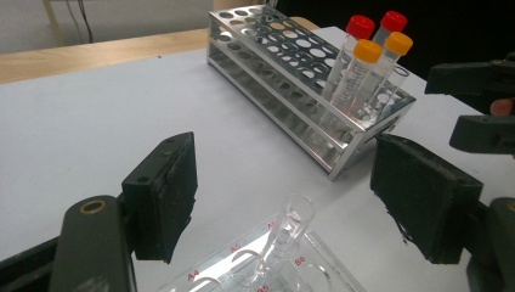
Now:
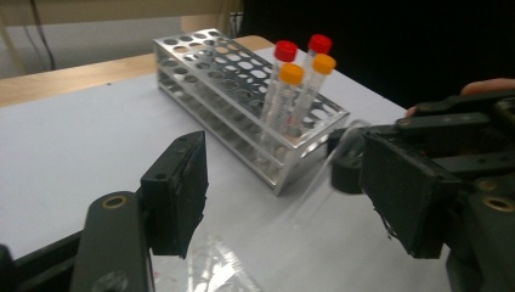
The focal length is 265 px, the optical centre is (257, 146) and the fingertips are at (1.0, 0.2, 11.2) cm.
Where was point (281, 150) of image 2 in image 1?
[343, 132]
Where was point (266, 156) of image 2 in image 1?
[325, 138]
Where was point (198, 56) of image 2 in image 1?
[254, 31]
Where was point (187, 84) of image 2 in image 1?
[240, 60]
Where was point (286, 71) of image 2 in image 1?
[364, 47]
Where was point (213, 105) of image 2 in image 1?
[268, 82]
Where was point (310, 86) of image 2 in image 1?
[383, 66]
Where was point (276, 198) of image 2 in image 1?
[331, 183]
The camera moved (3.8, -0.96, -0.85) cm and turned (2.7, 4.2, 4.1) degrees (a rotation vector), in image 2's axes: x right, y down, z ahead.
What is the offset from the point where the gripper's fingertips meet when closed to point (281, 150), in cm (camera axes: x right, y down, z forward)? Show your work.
Same point in image 1: (343, 132)
Lens distortion: small
Corrected for the turn = (343, 132) rotated by (-2.7, -4.2, -4.1) degrees = (321, 139)
Shift in x = 321 - 281 = 40 px
Pixels from centre = 321 - 257 = 64 px
Depth = (focal length × move right - pixels from centre × move ahead) / shift = (265 × 3.8 - 64 × (-0.85)) / 40 = (1007 - (-54.4)) / 40 = 1061.4 / 40 = 26.5 cm
Right of the camera = (x - centre x) × depth / focal length = (281 - 257) × 26.5 / 265 = 2.4 cm
Down from the camera = (y - centre y) × depth / focal length = (150 - 146) × 26.5 / 265 = 0.4 cm
From the fingertips = (right, down, depth) - fingertips = (2.4, 0.4, 26.5) - (1.0, 0.2, 11.2) = (1.4, 0.2, 15.3) cm
Between the fingers? no
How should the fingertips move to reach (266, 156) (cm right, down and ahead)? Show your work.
Same point in image 1: (325, 138)
Lens distortion: small
Corrected for the turn = (325, 138) rotated by (-2.7, -4.2, -4.1) degrees = (304, 146)
Shift in x = 304 - 266 = 38 px
Pixels from centre = 304 - 257 = 47 px
Depth = (focal length × move right - pixels from centre × move ahead) / shift = (265 × 3.8 - 47 × (-0.85)) / 38 = (1007 - (-39.95)) / 38 = 1046.95 / 38 = 27.6 cm
Right of the camera = (x - centre x) × depth / focal length = (266 - 257) × 27.6 / 265 = 0.9 cm
Down from the camera = (y - centre y) × depth / focal length = (156 - 146) × 27.6 / 265 = 1.0 cm
From the fingertips = (right, down, depth) - fingertips = (0.9, 1.0, 27.6) - (1.0, 0.2, 11.2) = (-0.1, 0.8, 16.4) cm
Between the fingers? no
